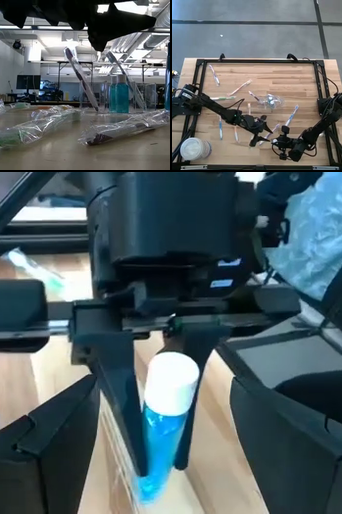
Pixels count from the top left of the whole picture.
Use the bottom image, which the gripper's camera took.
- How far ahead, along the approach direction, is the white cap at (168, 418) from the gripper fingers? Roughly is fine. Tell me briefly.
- To be level with the white cap at (168, 418), the gripper must still advance 1 in.
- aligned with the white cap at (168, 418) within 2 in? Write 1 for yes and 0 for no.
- 1
